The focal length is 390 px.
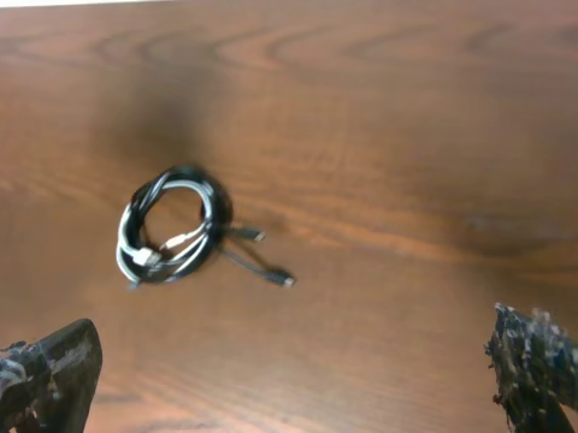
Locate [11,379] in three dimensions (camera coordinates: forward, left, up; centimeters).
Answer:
(6.7, 4.8, -2.8)

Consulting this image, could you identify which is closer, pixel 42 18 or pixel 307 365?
pixel 307 365

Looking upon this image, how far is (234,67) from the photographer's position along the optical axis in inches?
19.93

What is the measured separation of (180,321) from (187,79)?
0.316 m

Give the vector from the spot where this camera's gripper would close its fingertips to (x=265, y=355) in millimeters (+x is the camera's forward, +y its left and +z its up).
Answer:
(260, 20, -92)

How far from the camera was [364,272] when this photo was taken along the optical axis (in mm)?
362

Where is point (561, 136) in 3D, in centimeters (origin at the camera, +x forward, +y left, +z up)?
(36.8, -25.8, 7.6)

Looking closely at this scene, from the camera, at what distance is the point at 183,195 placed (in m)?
0.445

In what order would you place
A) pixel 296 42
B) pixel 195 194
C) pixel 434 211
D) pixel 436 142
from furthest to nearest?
pixel 296 42 > pixel 195 194 > pixel 436 142 > pixel 434 211

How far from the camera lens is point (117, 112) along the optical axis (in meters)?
0.526

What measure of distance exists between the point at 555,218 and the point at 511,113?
4.56 inches

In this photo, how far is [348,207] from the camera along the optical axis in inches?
15.41

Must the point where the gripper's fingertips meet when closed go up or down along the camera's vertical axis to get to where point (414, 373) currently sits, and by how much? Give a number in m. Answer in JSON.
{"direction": "down", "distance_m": 0.094}

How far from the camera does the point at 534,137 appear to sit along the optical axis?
1.227 feet

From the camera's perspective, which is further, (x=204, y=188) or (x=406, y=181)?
(x=204, y=188)

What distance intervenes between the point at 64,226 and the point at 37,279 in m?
0.067

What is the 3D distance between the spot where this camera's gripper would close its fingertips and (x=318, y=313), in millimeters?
270

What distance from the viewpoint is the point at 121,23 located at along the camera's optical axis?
23.73 inches

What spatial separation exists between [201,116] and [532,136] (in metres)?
0.365

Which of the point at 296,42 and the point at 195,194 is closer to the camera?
the point at 195,194

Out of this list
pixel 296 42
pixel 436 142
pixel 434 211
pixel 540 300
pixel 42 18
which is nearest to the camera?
pixel 540 300

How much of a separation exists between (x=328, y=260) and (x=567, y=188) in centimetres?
22.4

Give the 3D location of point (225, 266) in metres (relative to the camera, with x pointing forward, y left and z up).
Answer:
(0.398, 0.064, -0.051)

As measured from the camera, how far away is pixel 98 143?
0.511 metres

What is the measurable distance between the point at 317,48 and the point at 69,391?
0.478 m

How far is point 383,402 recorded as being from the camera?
0.317 meters

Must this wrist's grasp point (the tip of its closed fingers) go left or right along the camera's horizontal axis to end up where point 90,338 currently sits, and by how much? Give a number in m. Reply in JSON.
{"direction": "left", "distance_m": 0.046}
